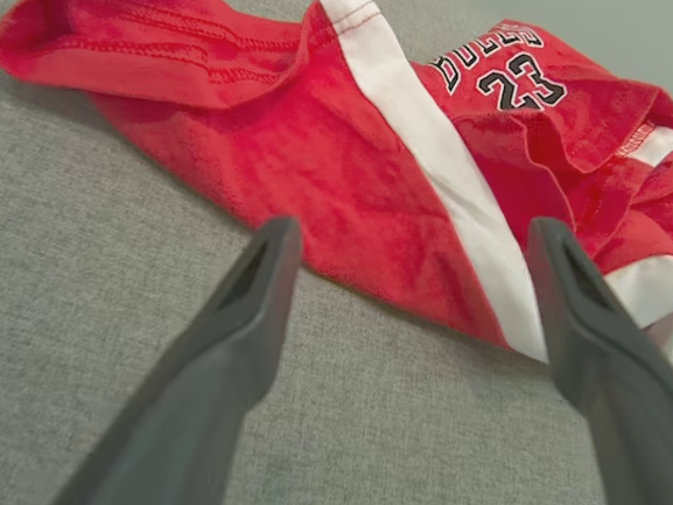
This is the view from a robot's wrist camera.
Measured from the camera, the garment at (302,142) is 19.0 cm away.
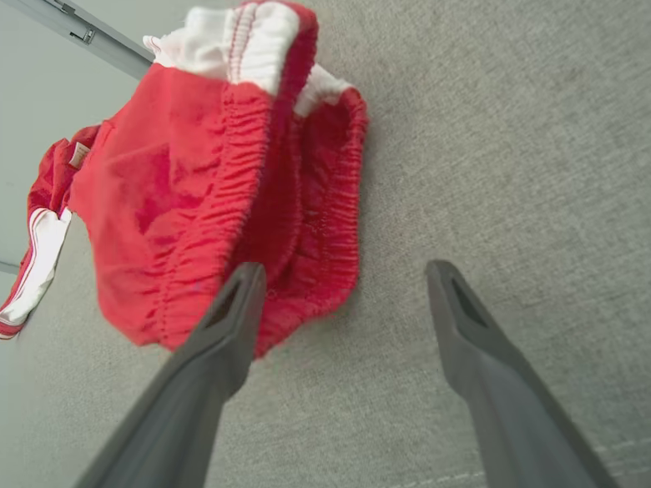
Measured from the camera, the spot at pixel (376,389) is 12.9 cm away.
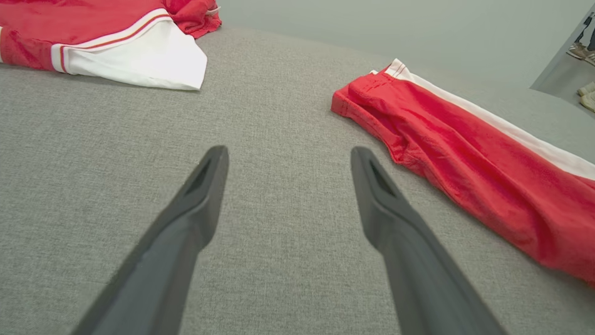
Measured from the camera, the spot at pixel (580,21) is 74.6 cm away.
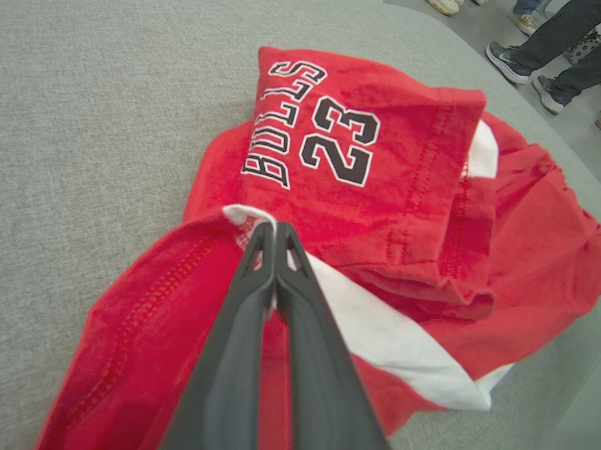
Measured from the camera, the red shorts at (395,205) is 13.4 cm away.
